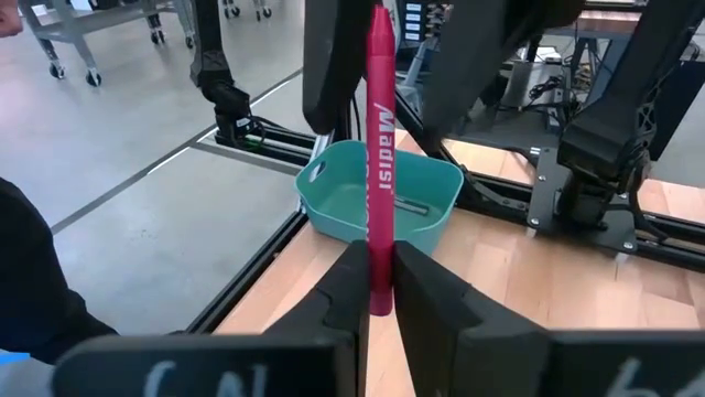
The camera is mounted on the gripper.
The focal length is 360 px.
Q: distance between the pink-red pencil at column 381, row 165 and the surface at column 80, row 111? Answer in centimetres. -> That's roughly 358.4 cm.
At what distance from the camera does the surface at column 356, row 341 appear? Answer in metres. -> Somewhere near 0.061 m.
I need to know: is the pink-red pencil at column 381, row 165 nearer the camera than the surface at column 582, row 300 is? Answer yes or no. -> Yes
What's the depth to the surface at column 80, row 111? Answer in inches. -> Estimated at 112.3 in.
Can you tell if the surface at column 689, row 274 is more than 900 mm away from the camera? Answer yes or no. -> No
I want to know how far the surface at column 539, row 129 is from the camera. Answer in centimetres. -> The surface at column 539, row 129 sits about 211.0 cm away.
